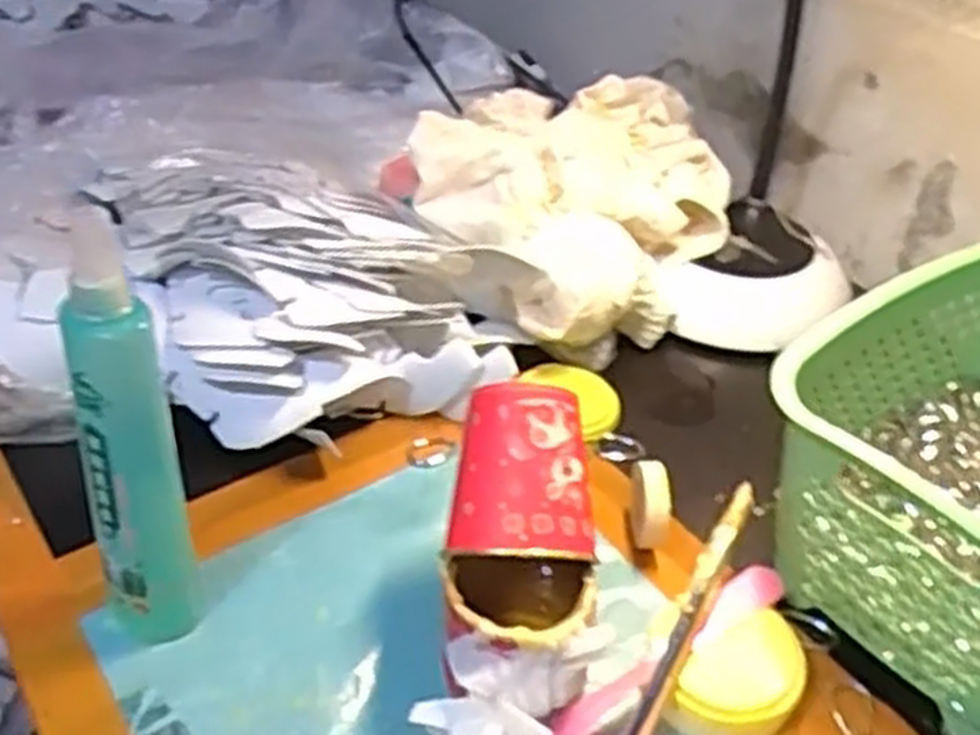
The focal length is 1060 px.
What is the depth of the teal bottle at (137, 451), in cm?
47.3
